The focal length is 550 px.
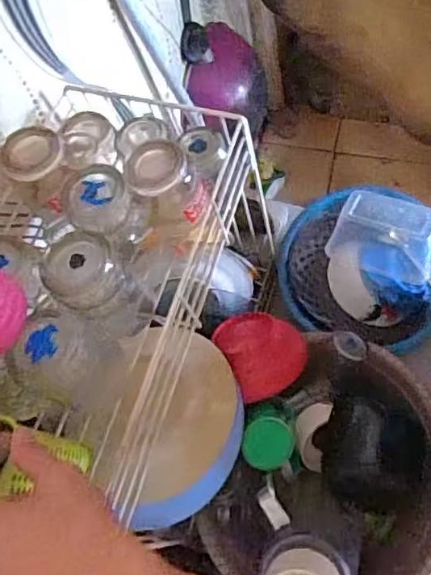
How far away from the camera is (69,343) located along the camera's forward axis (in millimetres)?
526

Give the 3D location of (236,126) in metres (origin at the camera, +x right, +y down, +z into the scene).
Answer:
(0.027, -0.177, 0.579)

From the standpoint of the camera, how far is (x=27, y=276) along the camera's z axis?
1.807 ft

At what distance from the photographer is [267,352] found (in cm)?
75.7

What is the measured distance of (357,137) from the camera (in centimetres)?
166.2

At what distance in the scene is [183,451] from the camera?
2.288ft

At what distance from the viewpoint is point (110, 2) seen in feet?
2.381

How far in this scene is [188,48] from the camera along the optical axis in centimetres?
99.8

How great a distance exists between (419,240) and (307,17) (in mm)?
447

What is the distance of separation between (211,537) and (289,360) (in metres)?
0.239

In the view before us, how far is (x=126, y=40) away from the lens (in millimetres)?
786

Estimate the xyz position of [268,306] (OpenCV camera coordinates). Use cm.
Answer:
(9.5, 2.3, 90.7)

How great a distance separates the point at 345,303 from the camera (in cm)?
86.3

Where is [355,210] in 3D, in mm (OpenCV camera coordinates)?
(224, -126, 831)

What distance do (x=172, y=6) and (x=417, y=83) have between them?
1.952ft
